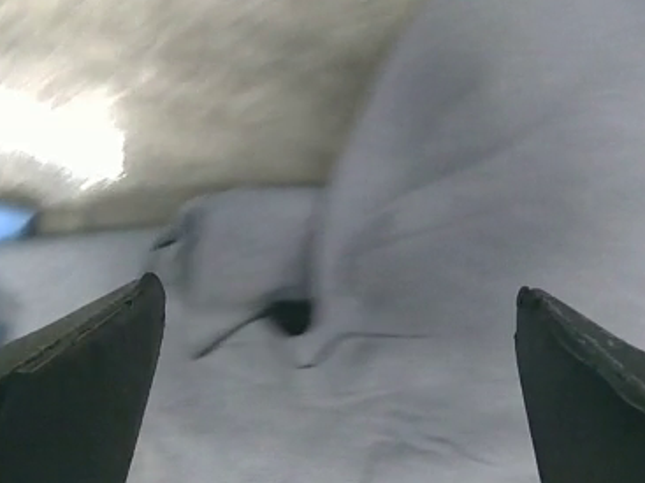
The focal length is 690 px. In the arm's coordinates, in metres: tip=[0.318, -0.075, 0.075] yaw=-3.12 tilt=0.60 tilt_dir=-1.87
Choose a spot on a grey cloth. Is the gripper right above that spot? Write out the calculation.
Grey cloth: at (638, 116)
Going straight down, the gripper lands at: (302, 210)
Error right in the picture ≈ 0.107 m
Error up in the picture ≈ 0.027 m
Picture right, in the arm's axes = (cos(yaw), sin(yaw)) = (cos(-3.12), sin(-3.12)) = (-1.000, -0.022)
Picture up, in the arm's axes = (-sin(yaw), cos(yaw)) = (0.022, -1.000)
Move = error right × picture right + error up × picture up = 0.107 × (-1.000, -0.022) + 0.027 × (0.022, -1.000) = (-0.106, -0.029) m
Target = tip + move = (0.318, -0.075) + (-0.106, -0.029) = (0.212, -0.104) m
Length of the move = √((-0.106)² + (-0.029)²) = 0.110 m
Lined up (within 0.02 m)? 0.110 ≥ 0.02, so no
